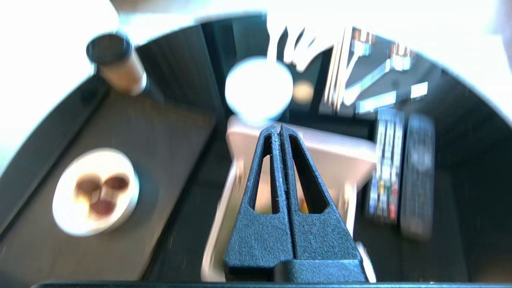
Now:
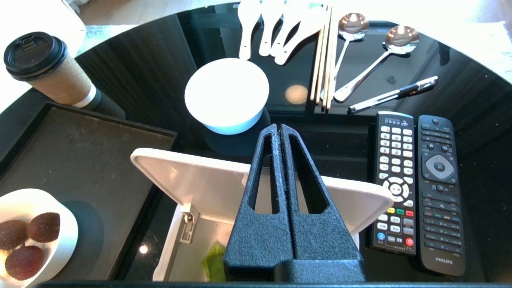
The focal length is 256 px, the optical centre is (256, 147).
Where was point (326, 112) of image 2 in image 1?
[335, 114]
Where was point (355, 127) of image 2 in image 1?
[358, 124]
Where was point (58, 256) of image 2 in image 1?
[126, 203]
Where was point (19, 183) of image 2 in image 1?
[87, 148]
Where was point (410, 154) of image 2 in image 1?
[399, 148]
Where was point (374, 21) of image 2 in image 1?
[381, 39]
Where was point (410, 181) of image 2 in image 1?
[397, 169]
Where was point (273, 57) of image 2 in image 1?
[294, 64]
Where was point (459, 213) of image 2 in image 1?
[431, 196]
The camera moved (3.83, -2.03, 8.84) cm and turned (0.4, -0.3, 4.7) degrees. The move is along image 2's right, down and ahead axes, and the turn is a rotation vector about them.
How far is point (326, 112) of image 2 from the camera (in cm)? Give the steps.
Same point in image 1: (335, 114)
Lens distortion: small
Without the rotation = (335, 114) rotated by (-0.4, 0.3, -4.7) degrees = (333, 109)
Shift in x = 333 - 326 = 7 px, too small to triangulate
Depth ≈ 36.4 cm
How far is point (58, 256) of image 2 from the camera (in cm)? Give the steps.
Same point in image 1: (126, 203)
Lens distortion: small
Without the rotation = (126, 203) rotated by (-0.4, 0.3, -4.7) degrees = (133, 215)
Shift in x = 133 - 58 = 75 px
Pixels from centre = 133 - 256 = -123 px
Depth = (focal length · move right - pixels from centre · move ahead) / shift = (256 · 3.83 - (-123) · 8.84) / 75 = (980.48 - (-1087.32)) / 75 = 2067.8 / 75 = 27.6 cm
